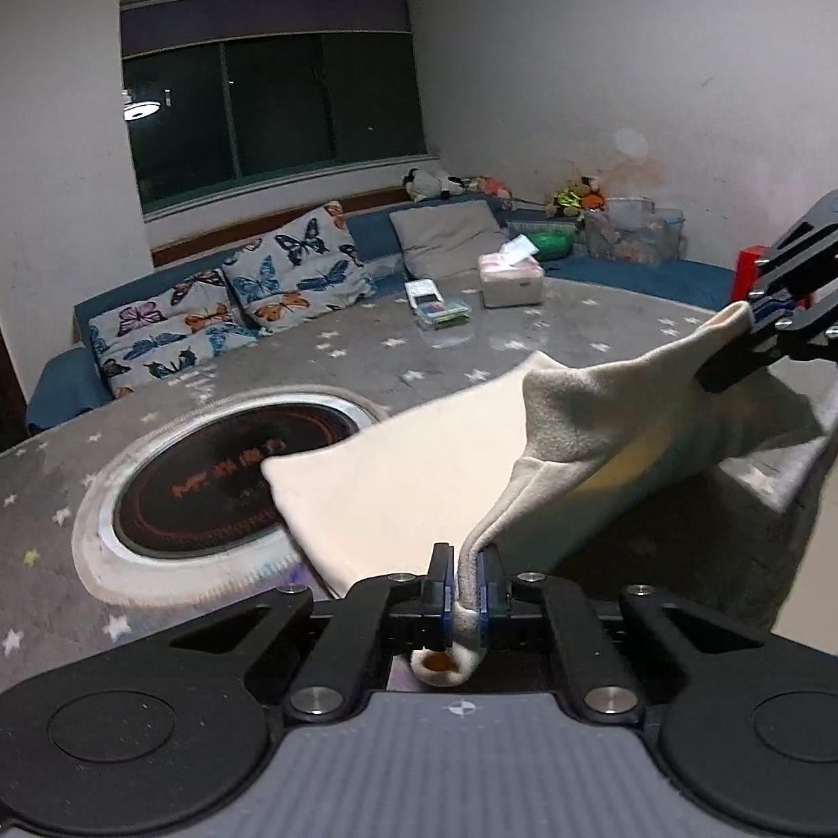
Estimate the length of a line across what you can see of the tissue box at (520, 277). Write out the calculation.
Real size ≈ 9.0 cm
Edge pixels: (480, 281), (544, 276)
Size in pixels = √((544 - 480)² + (281 - 276)²) = 64 px
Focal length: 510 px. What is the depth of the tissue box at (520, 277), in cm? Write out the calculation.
Depth = focal length × real size / size in pixels = 510 × 9.0 / 64 = 71.7 cm
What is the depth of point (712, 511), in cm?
28.9
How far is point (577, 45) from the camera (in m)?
2.005
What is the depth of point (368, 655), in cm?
7.3
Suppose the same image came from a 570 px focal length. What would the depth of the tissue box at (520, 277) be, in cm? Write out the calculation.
Depth = focal length × real size / size in pixels = 570 × 9.0 / 64 = 80.2 cm
